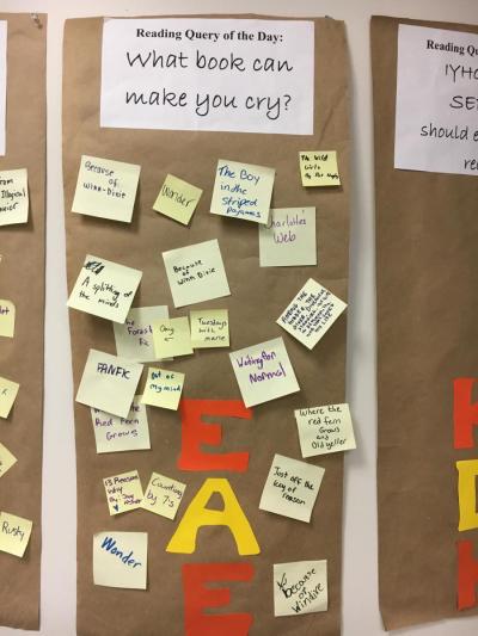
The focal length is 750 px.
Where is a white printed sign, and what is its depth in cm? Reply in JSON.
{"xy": [208, 75], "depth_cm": 96.5}
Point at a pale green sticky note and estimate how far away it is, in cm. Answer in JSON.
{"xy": [104, 289], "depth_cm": 96.9}
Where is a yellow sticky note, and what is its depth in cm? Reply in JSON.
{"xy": [105, 189], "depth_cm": 96.5}
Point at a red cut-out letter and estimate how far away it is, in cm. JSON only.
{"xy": [209, 434], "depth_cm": 98.5}
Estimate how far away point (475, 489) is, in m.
1.02
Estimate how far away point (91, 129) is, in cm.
96.5
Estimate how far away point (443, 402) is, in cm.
100.9
